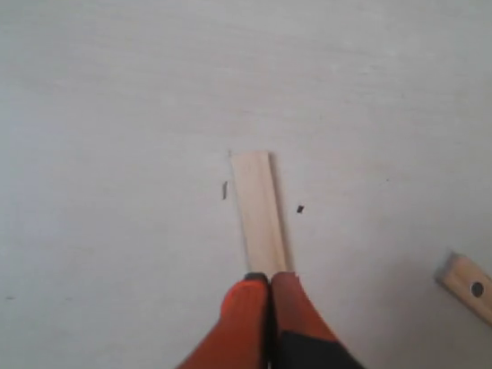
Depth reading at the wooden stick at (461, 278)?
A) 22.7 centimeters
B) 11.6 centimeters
A
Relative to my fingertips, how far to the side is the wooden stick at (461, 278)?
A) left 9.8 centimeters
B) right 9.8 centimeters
B
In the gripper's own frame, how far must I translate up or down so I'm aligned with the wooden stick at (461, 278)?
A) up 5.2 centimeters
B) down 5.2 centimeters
B
